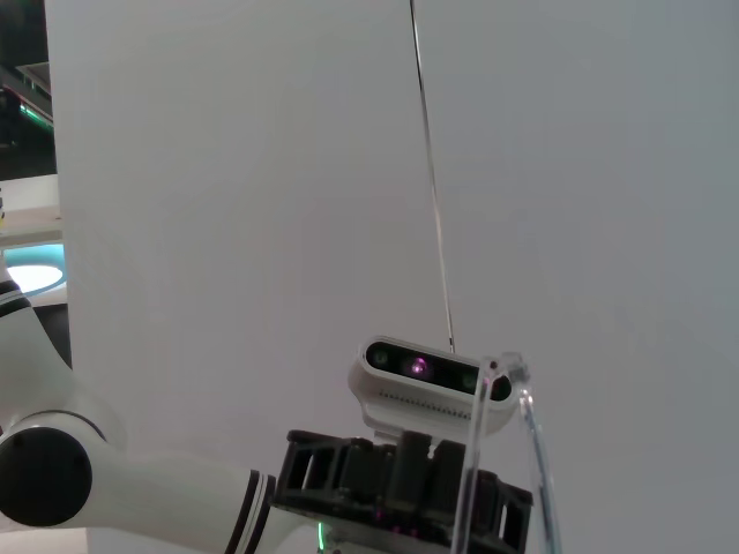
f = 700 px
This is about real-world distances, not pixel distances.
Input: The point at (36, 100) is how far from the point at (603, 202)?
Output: Best guess: 290.0 cm.
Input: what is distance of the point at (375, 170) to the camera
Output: Roughly 75.5 cm from the viewpoint.
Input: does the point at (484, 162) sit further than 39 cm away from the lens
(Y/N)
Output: Y.
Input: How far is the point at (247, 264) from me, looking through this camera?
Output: Roughly 75.0 cm from the viewpoint.
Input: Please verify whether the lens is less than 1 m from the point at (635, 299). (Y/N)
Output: Y.
